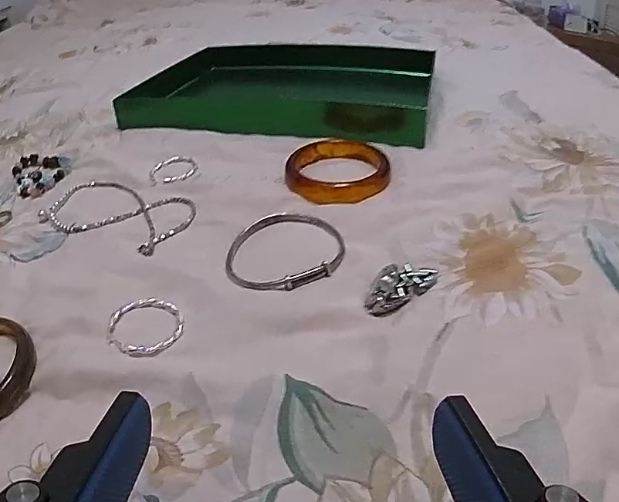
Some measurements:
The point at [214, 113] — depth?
Roughly 40.4 cm from the viewpoint.
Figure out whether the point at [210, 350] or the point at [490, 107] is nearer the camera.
It's the point at [210, 350].
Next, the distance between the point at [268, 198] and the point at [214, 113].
~13.2 cm
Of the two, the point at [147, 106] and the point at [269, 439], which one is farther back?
The point at [147, 106].
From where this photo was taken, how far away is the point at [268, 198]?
I'd estimate 32.1 cm.
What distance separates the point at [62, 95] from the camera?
Estimated at 57.6 cm.
